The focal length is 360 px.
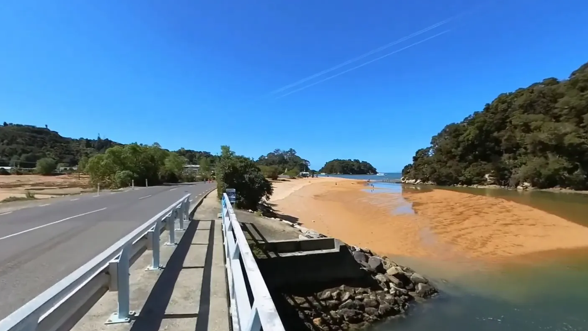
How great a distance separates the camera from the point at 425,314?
1036 cm

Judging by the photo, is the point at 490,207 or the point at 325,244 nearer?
the point at 325,244

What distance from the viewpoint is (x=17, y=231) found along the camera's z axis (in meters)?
9.61

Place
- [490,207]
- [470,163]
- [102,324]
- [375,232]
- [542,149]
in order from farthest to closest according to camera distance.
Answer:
1. [470,163]
2. [542,149]
3. [490,207]
4. [375,232]
5. [102,324]

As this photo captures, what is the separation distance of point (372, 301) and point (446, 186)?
7363 cm

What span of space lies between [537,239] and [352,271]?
13.8m

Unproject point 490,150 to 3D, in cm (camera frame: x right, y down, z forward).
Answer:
(4242, -304, 7804)

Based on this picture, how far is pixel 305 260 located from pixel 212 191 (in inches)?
761

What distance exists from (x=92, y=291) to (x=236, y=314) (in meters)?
1.32

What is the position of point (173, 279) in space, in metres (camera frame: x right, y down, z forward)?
(-1.88, 1.78, 5.44)

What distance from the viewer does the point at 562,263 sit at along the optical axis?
15.4m

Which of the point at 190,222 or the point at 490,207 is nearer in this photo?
the point at 190,222

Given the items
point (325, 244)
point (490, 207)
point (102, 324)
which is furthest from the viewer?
point (490, 207)

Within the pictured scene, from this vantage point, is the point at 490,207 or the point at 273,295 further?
the point at 490,207

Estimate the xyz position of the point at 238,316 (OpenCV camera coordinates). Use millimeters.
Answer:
(-425, 1155, 2662)

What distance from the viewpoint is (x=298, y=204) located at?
34.9 meters

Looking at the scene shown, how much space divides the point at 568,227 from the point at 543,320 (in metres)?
17.0

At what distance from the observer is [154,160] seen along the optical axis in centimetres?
5650

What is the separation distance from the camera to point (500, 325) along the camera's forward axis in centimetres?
957

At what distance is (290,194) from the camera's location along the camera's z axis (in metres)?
47.3

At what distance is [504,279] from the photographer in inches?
525

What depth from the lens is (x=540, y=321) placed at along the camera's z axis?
9.72 meters

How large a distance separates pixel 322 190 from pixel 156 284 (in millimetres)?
54994
